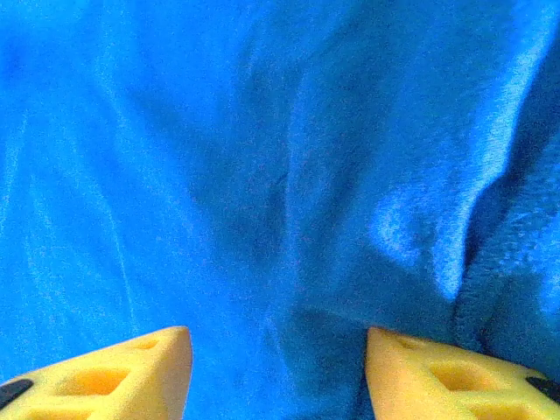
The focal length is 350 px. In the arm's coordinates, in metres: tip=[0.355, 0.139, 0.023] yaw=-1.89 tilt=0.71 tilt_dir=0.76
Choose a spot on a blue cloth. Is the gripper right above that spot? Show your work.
Blue cloth: pixel (281, 177)
Going straight down, the gripper lands at: (298, 332)
Offset right in the picture ≈ -0.013 m
Offset up in the picture ≈ 0.044 m
Picture right, in the arm's axes = (cos(yaw), sin(yaw)) = (cos(-1.89), sin(-1.89)) = (-0.314, -0.949)
Picture up, in the arm's axes = (-sin(yaw), cos(yaw)) = (0.949, -0.314)
Move = offset right · picture right + offset up · picture up = -0.013 · (-0.314, -0.949) + 0.044 · (0.949, -0.314) = (0.046, -0.001) m
New position = tip + move = (0.355, 0.139) + (0.046, -0.001) = (0.401, 0.138) m
Length of the move = √(0.046² + (-0.001)²) = 0.046 m
Lined up (within 0.02 m)? 0.046 ≥ 0.02, so no
